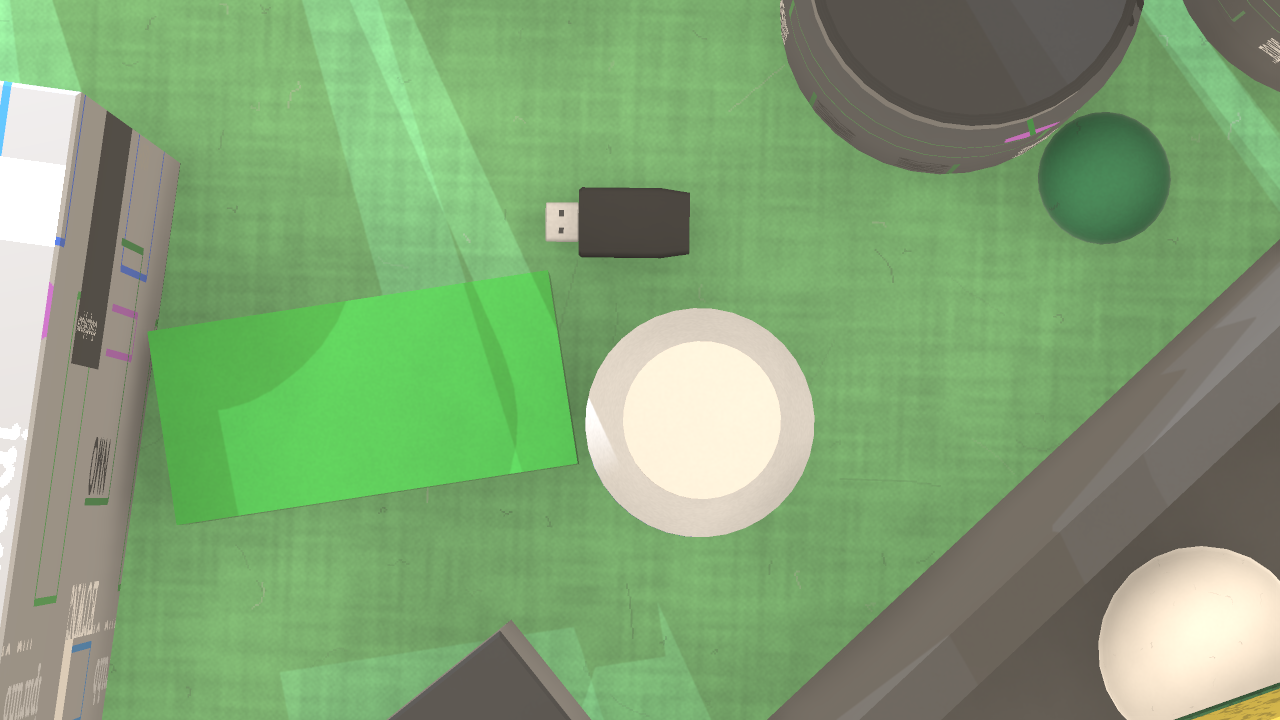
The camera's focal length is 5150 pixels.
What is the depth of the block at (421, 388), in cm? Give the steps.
Actual size ~ 8.3 cm
Edges: (162, 428), (563, 367)
Size in pixels = sqrt((563 - 162)**2 + (428 - 367)**2) = 406 px
Depth = focal length * actual size / size in pixels = 5150 * 8.3 / 406 = 105.3 cm
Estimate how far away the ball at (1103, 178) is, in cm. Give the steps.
Actual size ~ 2.7 cm
Edges: (1038, 178), (1170, 178)
Size in pixels = 1170 - 1038 = 132 px
Depth = focal length * actual size / size in pixels = 5150 * 2.7 / 132 = 105.3 cm
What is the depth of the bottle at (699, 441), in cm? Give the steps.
Actual size ~ 4.5 cm
Edges: (699, 308), (699, 536)
Size in pixels = 536 - 308 = 228 px
Depth = focal length * actual size / size in pixels = 5150 * 4.5 / 228 = 101.6 cm
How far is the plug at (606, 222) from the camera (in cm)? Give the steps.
Actual size ~ 3.0 cm
Edges: (546, 222), (689, 222)
Size in pixels = 689 - 546 = 143 px
Depth = focal length * actual size / size in pixels = 5150 * 3.0 / 143 = 108.0 cm
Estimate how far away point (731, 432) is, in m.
0.977
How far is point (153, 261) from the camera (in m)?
1.061
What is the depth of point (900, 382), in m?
1.089
